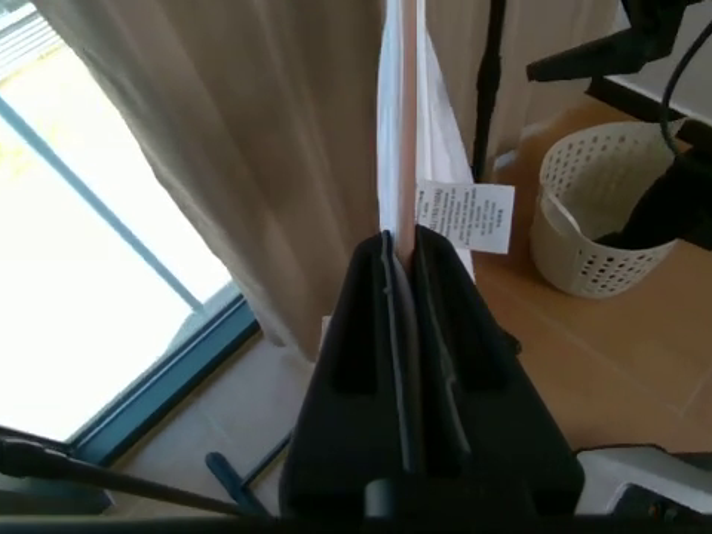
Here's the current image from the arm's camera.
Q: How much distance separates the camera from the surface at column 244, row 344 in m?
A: 1.4 metres
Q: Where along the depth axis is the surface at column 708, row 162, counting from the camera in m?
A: 1.1 metres
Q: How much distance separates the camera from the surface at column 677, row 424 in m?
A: 1.1 metres
